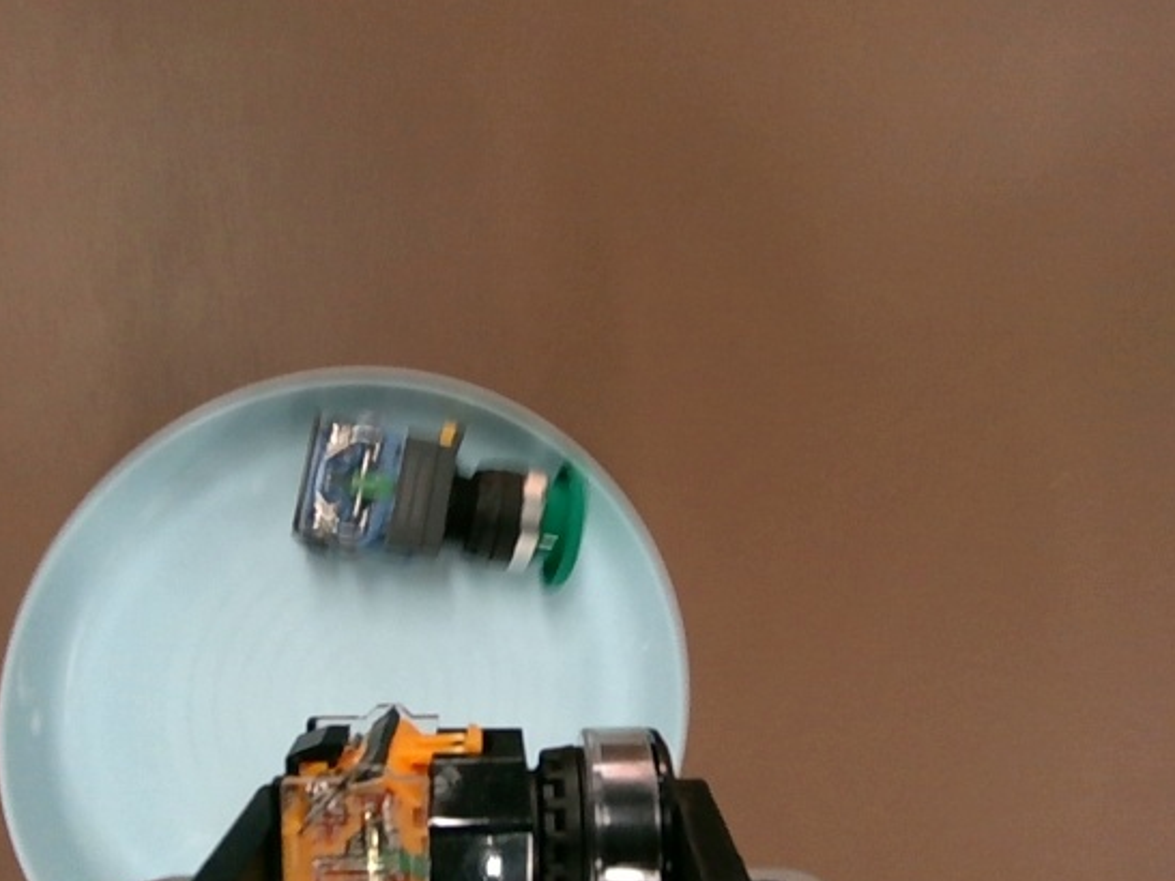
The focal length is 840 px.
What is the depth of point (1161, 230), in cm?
35.0
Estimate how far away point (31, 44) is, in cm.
23.9
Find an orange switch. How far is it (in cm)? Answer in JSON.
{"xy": [454, 845], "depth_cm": 13.2}
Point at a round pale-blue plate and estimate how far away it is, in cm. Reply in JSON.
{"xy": [168, 665], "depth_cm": 23.0}
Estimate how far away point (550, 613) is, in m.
0.260
